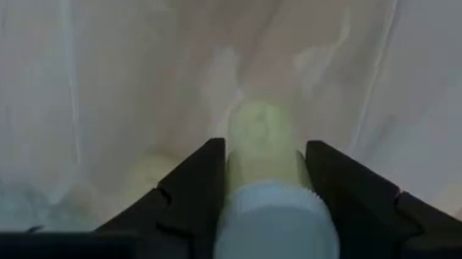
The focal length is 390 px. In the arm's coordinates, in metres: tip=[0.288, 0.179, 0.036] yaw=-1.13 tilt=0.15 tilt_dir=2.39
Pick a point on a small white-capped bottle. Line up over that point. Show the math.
Small white-capped bottle: at (274, 224)
Spot straight below the gripper: (273, 162)
Gap right in the image ~ 0.002 m
Gap up in the image ~ 0.009 m (measured in the arm's xy plane; from this camera angle, the point appears below the landing spot)
Image right, in the arm's axes = (cos(yaw), sin(yaw)) = (cos(-1.13), sin(-1.13)) = (0.427, -0.904)
Image up, in the arm's axes = (-sin(yaw), cos(yaw)) = (0.904, 0.427)
Move = gap right * image right + gap up * image up = 0.002 * (0.427, -0.904) + 0.009 * (0.904, 0.427) = (0.009, 0.002) m
Goal = tip + move = (0.288, 0.179) + (0.009, 0.002) = (0.297, 0.181) m
Length of the move = sqrt(0.009**2 + 0.002**2) = 0.009 m
Lined up before the move (within 0.02 m)? 0.009 < 0.02, so yes
